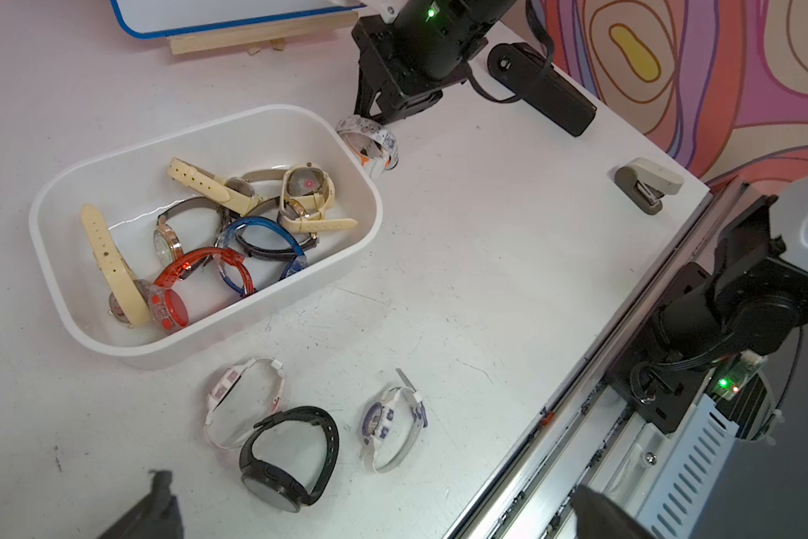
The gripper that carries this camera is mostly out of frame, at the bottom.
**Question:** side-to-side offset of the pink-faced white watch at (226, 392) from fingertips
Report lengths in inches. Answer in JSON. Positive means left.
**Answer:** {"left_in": 4}

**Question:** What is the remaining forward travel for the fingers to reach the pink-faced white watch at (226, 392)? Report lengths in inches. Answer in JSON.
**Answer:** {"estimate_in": 7}

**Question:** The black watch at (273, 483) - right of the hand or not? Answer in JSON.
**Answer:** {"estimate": false}

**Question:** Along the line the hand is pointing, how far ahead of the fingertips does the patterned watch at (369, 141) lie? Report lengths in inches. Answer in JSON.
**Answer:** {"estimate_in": 14}

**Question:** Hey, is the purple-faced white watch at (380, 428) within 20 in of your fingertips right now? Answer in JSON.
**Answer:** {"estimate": true}

